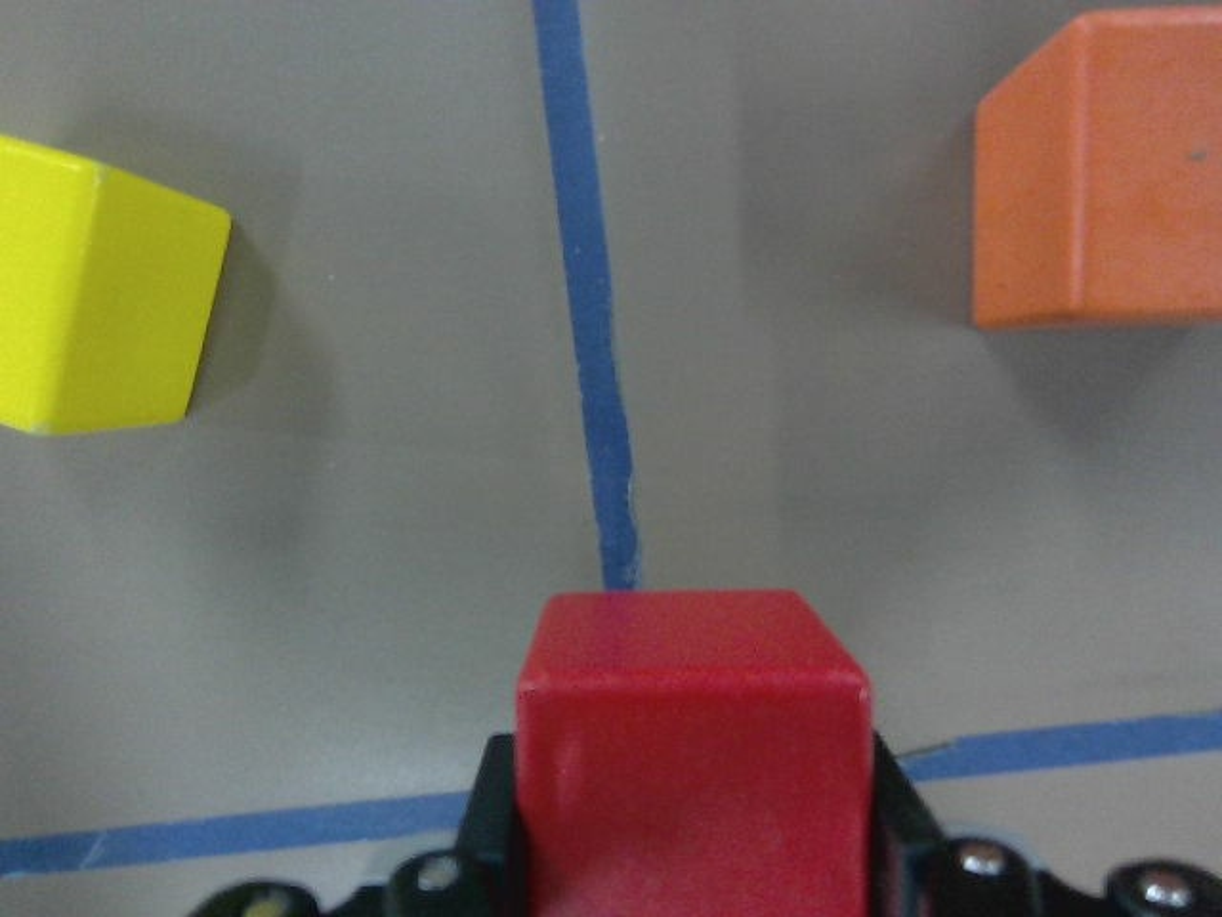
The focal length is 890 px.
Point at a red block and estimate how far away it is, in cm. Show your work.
Position in the image: (697, 746)
Endpoints: (518, 754), (871, 754)
Apparent size = 871 - 518 = 353 px
True size ~ 5.0 cm
Depth = focal length * true size / apparent size = 890 * 5.0 / 353 = 12.6 cm
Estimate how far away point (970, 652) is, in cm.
20.2
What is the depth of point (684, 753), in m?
0.13
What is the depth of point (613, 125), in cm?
19.5
